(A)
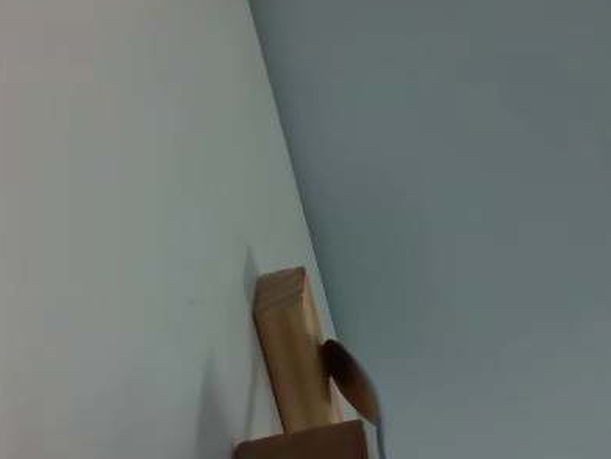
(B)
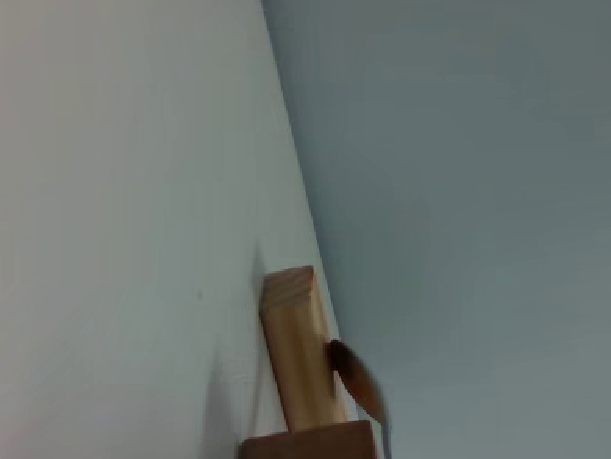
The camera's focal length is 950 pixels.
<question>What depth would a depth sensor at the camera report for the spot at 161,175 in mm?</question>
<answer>184 mm</answer>
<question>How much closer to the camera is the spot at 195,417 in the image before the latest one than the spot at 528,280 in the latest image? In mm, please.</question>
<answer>331 mm</answer>
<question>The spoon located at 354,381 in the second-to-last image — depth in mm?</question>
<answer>270 mm</answer>
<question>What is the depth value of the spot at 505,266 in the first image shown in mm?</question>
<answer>513 mm</answer>
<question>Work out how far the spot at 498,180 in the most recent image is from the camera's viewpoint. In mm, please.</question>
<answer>489 mm</answer>
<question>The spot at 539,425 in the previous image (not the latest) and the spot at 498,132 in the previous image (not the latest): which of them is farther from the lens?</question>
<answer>the spot at 539,425 in the previous image (not the latest)</answer>
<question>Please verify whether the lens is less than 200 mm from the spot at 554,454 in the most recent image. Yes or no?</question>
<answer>no</answer>
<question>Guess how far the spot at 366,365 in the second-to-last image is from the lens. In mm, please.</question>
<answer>542 mm</answer>
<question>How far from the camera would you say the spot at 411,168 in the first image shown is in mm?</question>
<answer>491 mm</answer>
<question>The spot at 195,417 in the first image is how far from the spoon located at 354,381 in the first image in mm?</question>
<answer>96 mm</answer>
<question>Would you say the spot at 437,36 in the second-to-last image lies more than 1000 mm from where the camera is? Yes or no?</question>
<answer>no</answer>
